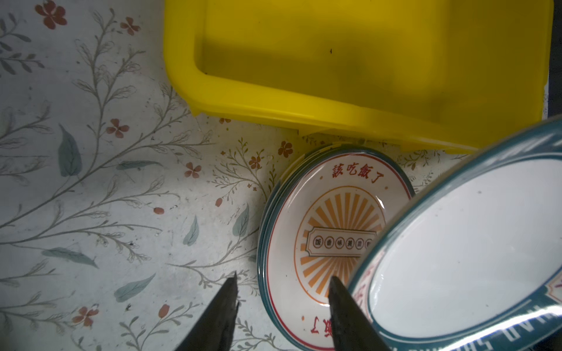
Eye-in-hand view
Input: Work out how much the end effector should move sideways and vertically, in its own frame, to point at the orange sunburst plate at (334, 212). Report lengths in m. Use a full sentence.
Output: Aligning the claw with the orange sunburst plate at (334, 212) in the gripper's own frame takes 0.060 meters right and 0.041 meters down.
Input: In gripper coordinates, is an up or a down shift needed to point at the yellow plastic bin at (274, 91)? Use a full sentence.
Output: To aim directly at the yellow plastic bin at (274, 91), the end effector must shift, in its own frame, up.
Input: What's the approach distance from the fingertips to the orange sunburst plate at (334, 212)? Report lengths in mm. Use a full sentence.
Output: Along the tool axis, the orange sunburst plate at (334, 212) sits beyond the tool tip by 111 millimeters.
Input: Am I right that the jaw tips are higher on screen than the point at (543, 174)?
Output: No.
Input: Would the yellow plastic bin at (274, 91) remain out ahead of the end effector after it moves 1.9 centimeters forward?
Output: yes
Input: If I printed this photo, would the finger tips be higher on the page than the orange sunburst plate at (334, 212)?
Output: No.
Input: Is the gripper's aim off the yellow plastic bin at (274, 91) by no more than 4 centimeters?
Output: no
